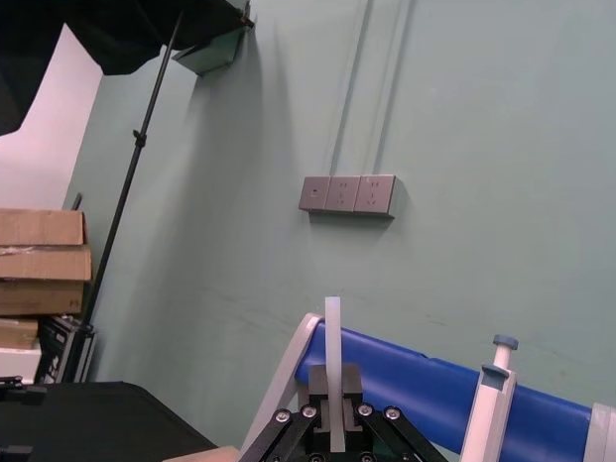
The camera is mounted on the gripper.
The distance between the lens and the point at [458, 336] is 0.71 m.
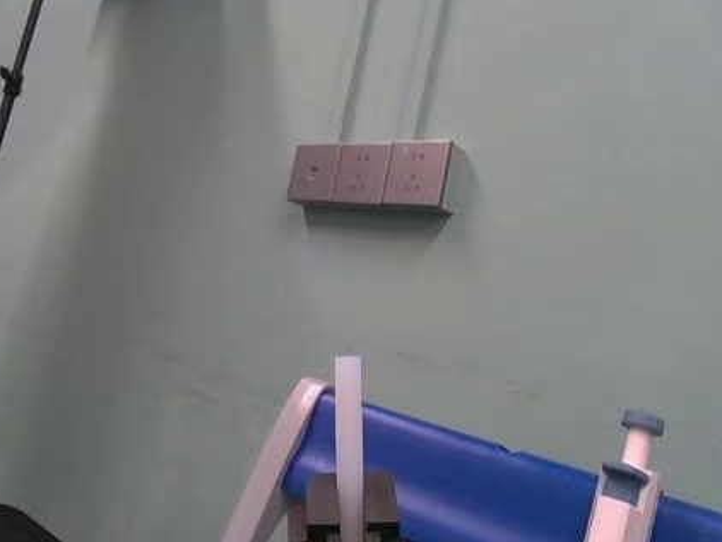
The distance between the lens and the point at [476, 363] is 0.81 m.
